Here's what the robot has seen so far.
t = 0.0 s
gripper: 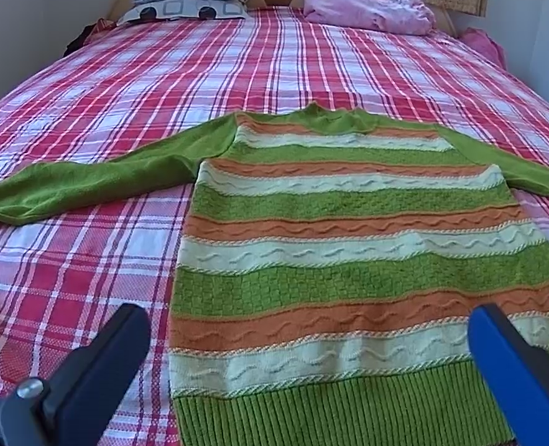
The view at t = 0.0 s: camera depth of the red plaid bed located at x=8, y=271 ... 32.3cm
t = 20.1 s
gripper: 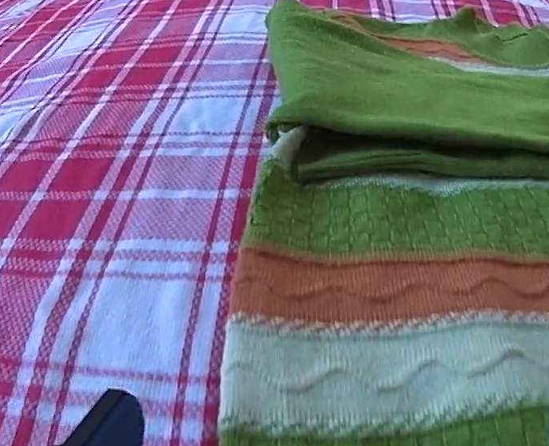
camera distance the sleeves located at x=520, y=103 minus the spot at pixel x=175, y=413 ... 11.1cm
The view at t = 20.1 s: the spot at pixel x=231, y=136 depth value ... 27.0cm
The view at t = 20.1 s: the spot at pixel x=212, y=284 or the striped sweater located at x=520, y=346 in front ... the striped sweater located at x=520, y=346
